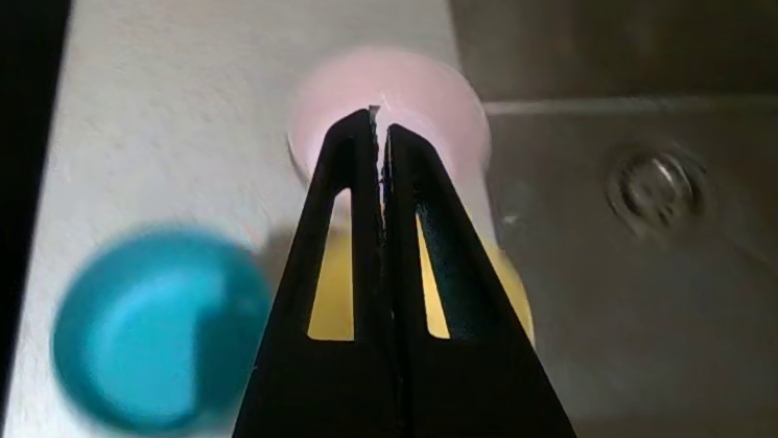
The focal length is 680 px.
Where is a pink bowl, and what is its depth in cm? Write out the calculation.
Location: (385, 77)
Edge pixels: (294, 112), (485, 115)
Apparent span = √((485 − 294)² + (115 − 112)²) = 191 px
Real span ≈ 12.0 cm
Depth = focal length × real span / apparent span = 680 × 12.0 / 191 = 42.7 cm
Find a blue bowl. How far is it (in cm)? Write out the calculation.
Location: (163, 313)
Edge pixels: (126, 429), (190, 229)
Apparent span = √((190 − 126)² + (429 − 229)²) = 210 px
Real span ≈ 10.8 cm
Depth = focal length × real span / apparent span = 680 × 10.8 / 210 = 35.0 cm
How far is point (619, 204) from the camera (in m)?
0.691
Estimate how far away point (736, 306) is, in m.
0.638
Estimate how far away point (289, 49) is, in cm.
49.1
